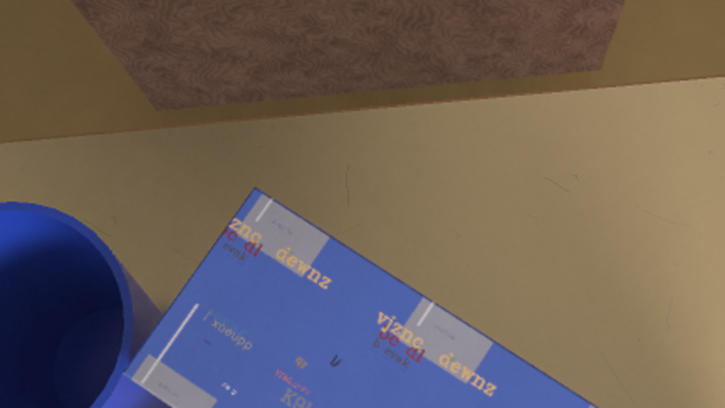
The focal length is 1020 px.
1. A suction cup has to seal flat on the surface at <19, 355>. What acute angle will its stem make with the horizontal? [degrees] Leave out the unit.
7
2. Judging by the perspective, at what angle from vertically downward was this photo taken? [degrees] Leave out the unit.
17
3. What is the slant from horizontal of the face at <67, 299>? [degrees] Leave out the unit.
84
